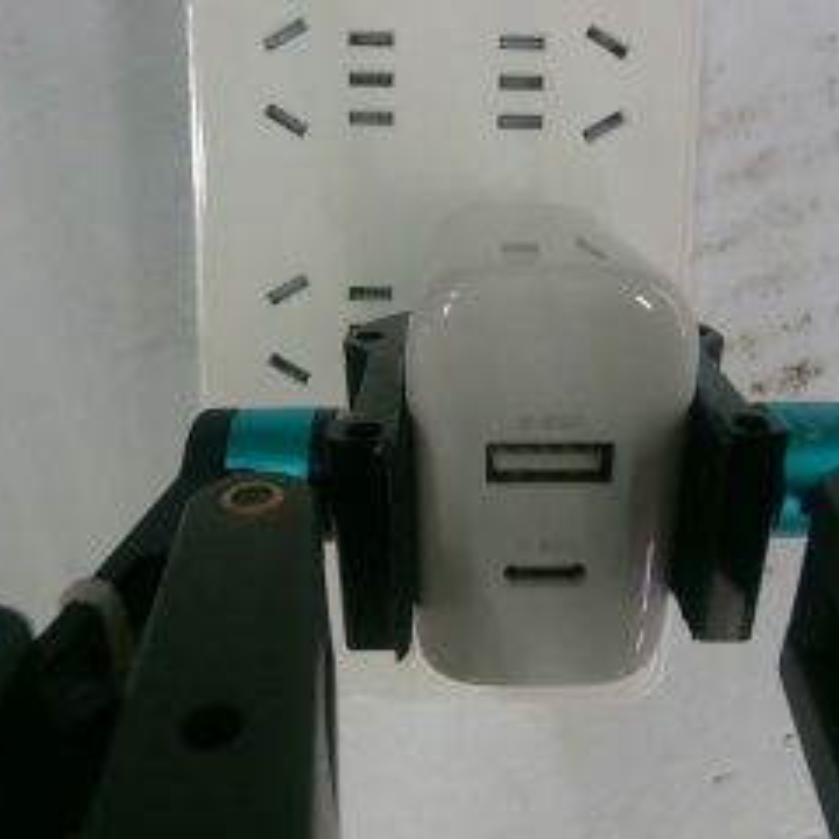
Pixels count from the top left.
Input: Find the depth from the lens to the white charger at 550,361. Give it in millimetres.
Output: Roughly 68mm.
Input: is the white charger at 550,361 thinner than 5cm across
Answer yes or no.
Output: Yes.
